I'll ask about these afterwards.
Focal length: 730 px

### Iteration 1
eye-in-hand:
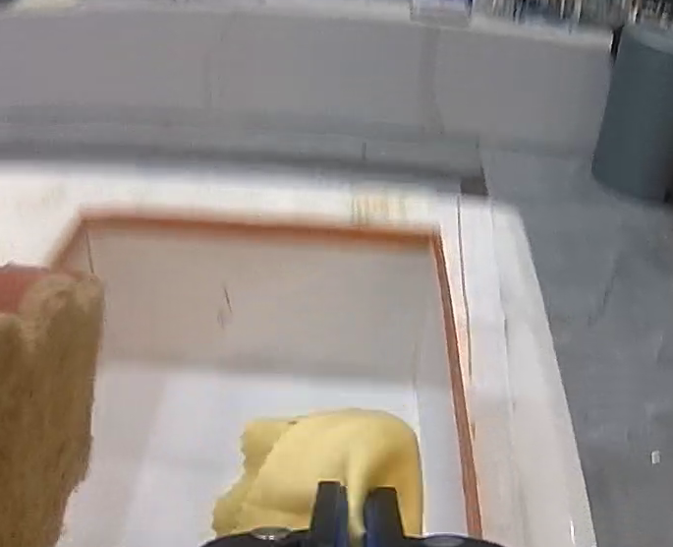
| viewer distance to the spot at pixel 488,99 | 166 cm. |

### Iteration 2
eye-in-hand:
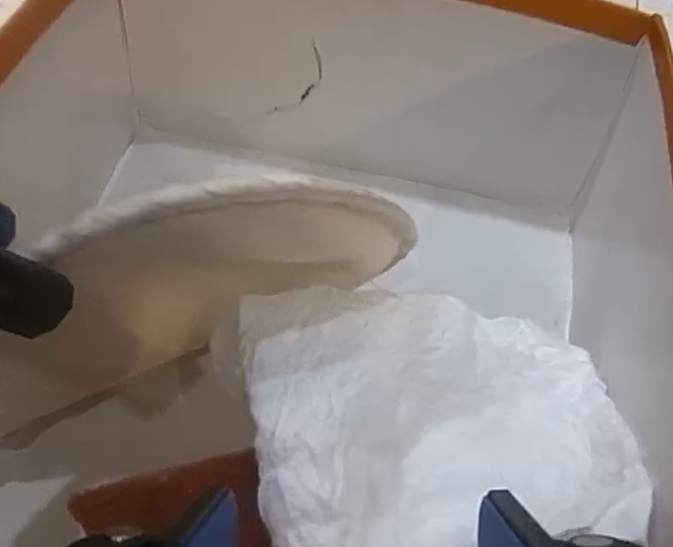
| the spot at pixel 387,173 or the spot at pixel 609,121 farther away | The spot at pixel 387,173. |
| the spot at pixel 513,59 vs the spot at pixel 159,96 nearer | The spot at pixel 513,59. |
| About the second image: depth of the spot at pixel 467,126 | 28 cm. |
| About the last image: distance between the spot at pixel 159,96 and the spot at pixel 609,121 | 18 cm. |
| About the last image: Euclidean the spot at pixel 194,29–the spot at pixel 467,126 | 11 cm. |
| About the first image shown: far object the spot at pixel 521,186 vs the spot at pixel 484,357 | The spot at pixel 521,186. |
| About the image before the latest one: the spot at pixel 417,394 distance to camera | 43 cm. |
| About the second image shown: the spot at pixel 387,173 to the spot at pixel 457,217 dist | 3 cm. |
